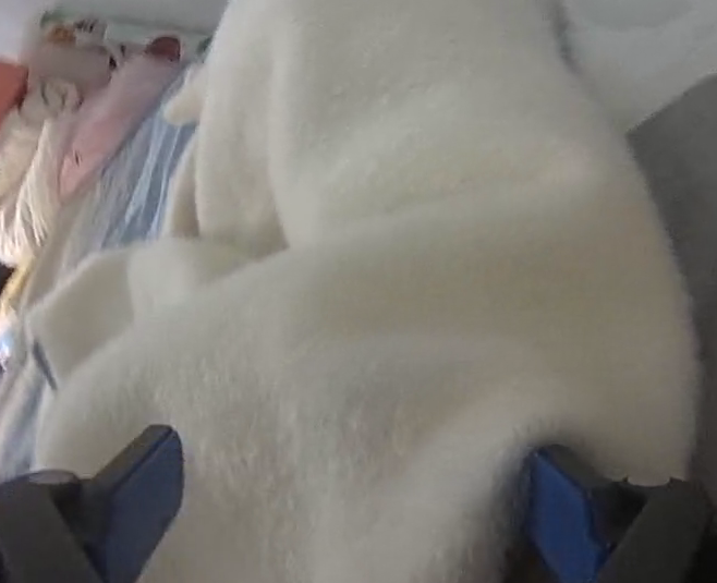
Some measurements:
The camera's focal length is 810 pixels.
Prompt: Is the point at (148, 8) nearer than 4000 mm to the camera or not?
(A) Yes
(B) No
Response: A

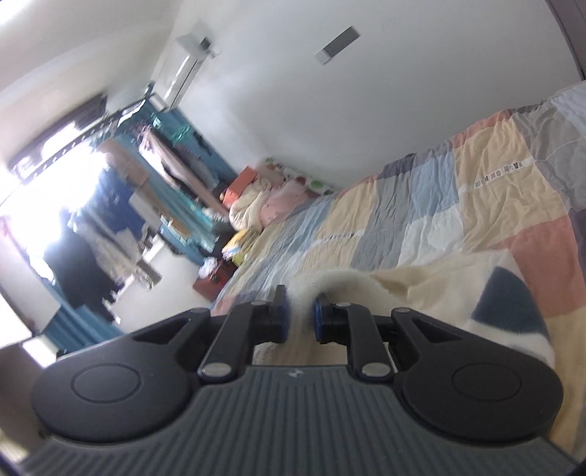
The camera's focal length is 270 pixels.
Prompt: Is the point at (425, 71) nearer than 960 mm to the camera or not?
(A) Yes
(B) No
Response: B

